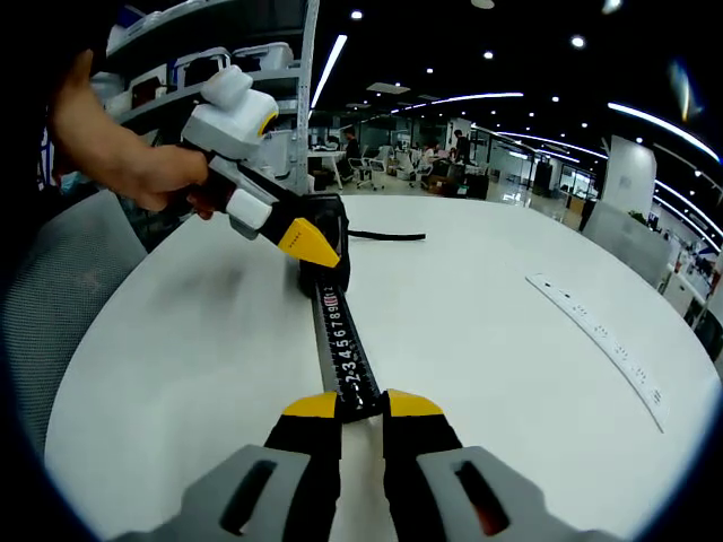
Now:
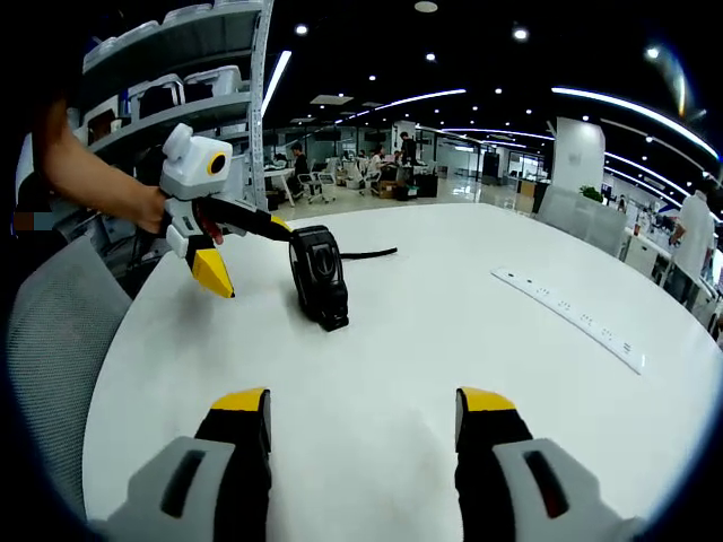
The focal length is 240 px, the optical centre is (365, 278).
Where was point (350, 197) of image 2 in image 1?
[399, 187]
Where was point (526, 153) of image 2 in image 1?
[579, 168]
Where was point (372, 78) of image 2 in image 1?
[429, 71]
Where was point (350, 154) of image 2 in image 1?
[404, 145]
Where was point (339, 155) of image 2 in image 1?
[392, 144]
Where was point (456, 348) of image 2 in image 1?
[464, 357]
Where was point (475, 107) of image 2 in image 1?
[531, 114]
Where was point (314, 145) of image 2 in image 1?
[367, 131]
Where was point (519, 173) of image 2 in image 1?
[570, 188]
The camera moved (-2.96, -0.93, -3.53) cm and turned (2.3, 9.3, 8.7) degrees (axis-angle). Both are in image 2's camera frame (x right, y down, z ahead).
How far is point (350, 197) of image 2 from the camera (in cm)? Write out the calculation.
Match in image 1: (399, 187)
Lens distortion: small
With the camera's turn undone = (399, 187) rotated by (-2.3, -9.3, -8.7) degrees = (347, 197)
Shift in x = 347 - 350 = -3 px, too small to triangulate
Estimated depth ≈ 476.7 cm
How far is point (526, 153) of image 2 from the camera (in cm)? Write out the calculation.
Match in image 1: (579, 168)
Lens distortion: too large to triangulate
Estimated depth ≈ 462.8 cm
